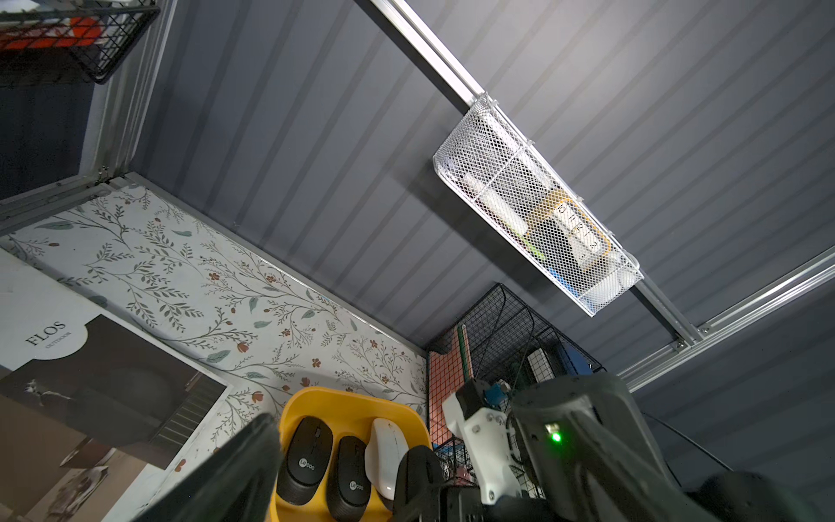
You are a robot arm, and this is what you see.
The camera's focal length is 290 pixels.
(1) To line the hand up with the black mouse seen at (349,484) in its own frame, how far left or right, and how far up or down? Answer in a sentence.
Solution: The alignment correction needed for the black mouse seen at (349,484) in the gripper frame is 8.7cm to the left and 32.5cm down.
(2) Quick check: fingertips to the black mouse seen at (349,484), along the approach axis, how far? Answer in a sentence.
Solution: The approach depth from the fingertips to the black mouse seen at (349,484) is about 15.3cm.
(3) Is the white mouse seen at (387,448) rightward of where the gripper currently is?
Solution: no
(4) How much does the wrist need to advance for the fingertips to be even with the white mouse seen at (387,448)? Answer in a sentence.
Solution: The remaining forward travel before the fingers are even with the white mouse seen at (387,448) is 19.8cm.
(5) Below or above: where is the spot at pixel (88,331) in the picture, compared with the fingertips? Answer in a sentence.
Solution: The spot at pixel (88,331) appears above the fingertips in the picture.
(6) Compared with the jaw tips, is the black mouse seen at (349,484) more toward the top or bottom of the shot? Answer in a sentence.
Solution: The black mouse seen at (349,484) is nearer the bottom of the shot than the jaw tips.
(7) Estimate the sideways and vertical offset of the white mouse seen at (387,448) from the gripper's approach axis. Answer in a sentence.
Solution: The sideways and vertical offset from the gripper's axis to the white mouse seen at (387,448) is 4.2cm to the left and 32.5cm down.
